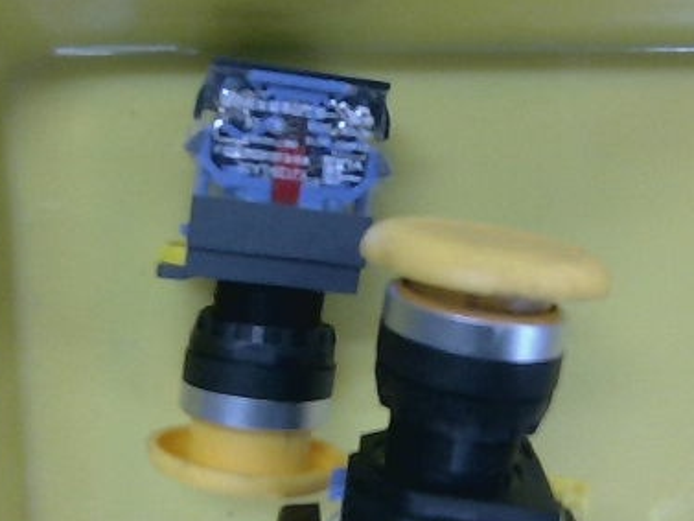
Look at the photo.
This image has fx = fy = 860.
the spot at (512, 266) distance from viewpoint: 0.126 m
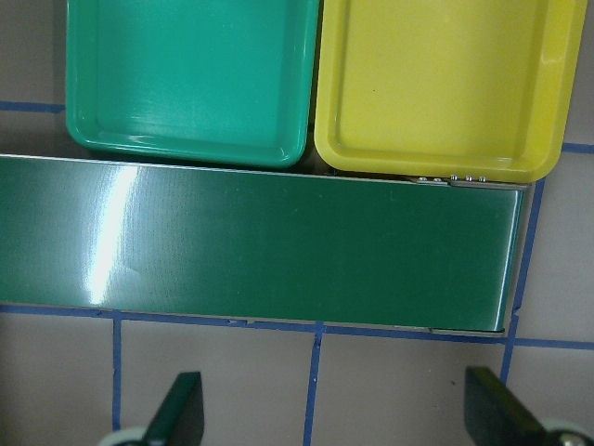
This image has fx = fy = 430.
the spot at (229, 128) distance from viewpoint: 0.478 m
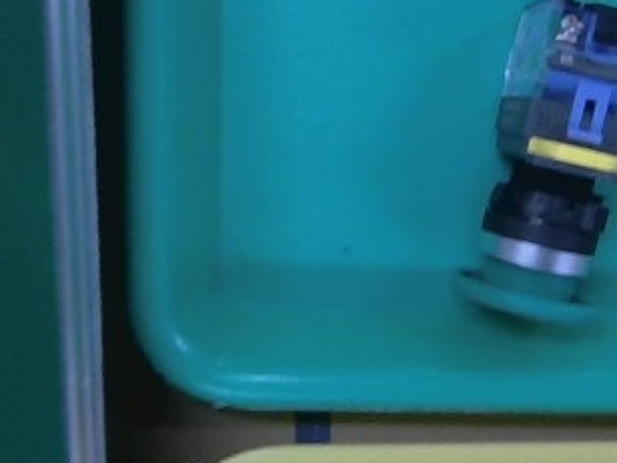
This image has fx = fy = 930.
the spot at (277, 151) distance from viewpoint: 0.250 m
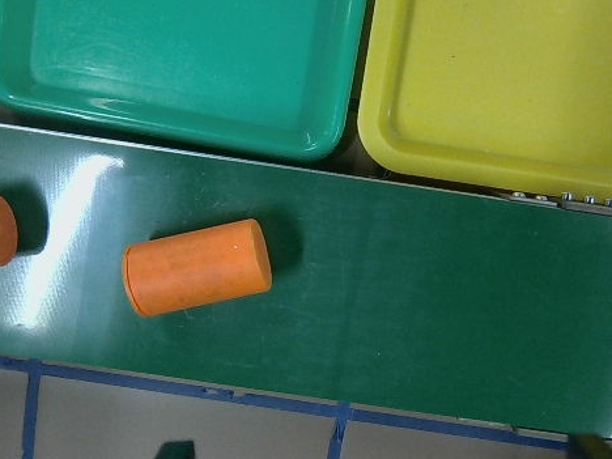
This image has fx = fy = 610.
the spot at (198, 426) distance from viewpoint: 0.489 m
